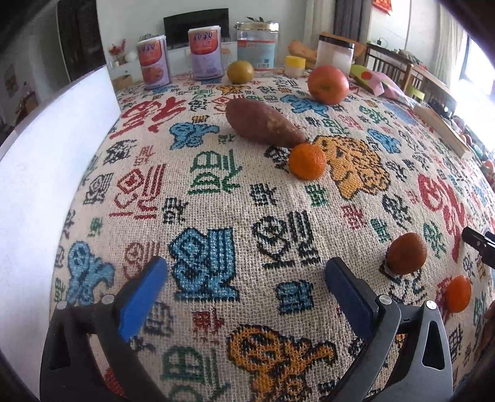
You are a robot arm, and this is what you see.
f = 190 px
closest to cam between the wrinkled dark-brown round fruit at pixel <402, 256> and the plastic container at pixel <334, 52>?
wrinkled dark-brown round fruit
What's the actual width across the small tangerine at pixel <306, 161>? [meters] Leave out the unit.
0.031
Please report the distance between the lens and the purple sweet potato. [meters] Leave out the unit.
0.166
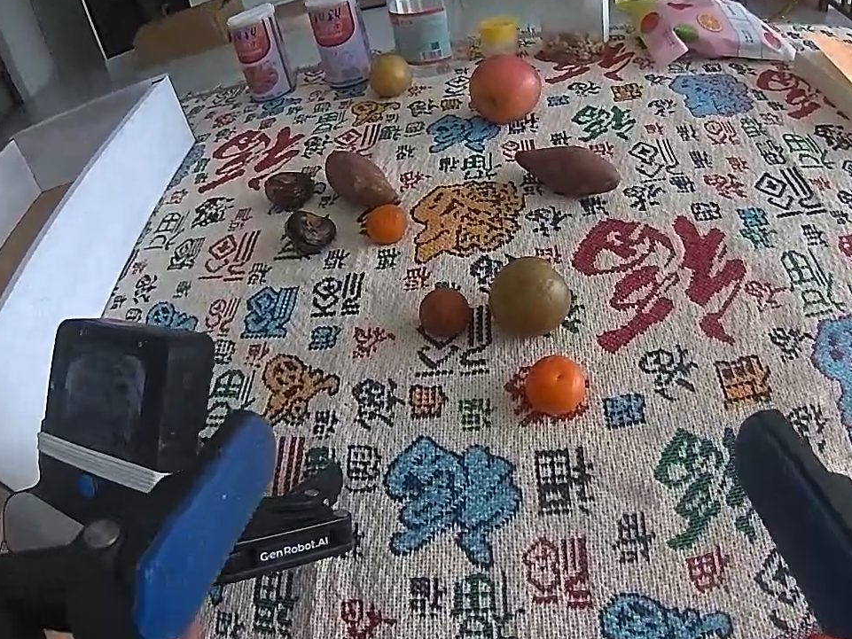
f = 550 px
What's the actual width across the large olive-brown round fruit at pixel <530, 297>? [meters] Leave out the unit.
0.050
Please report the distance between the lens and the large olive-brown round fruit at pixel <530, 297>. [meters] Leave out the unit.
0.324
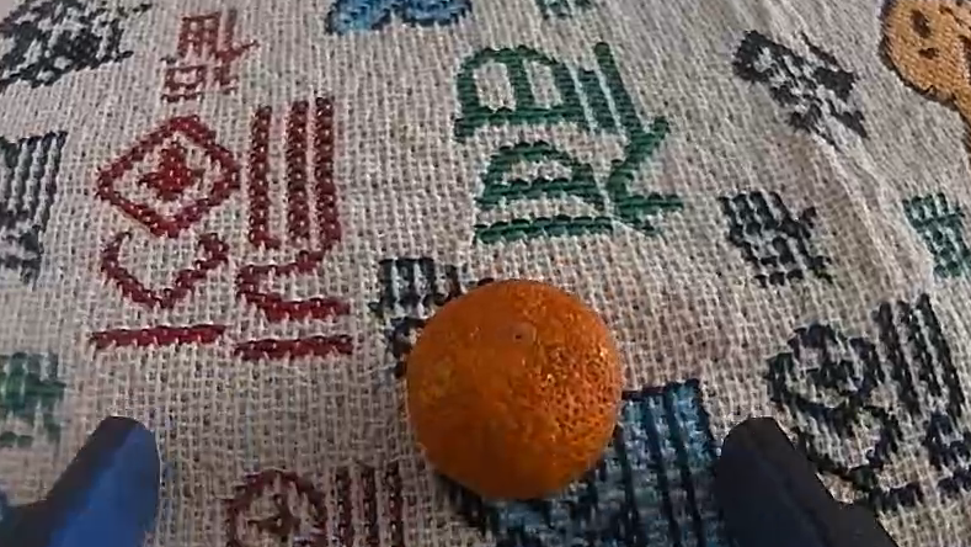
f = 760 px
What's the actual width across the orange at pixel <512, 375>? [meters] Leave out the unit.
0.031
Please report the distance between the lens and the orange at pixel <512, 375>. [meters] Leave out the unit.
0.102
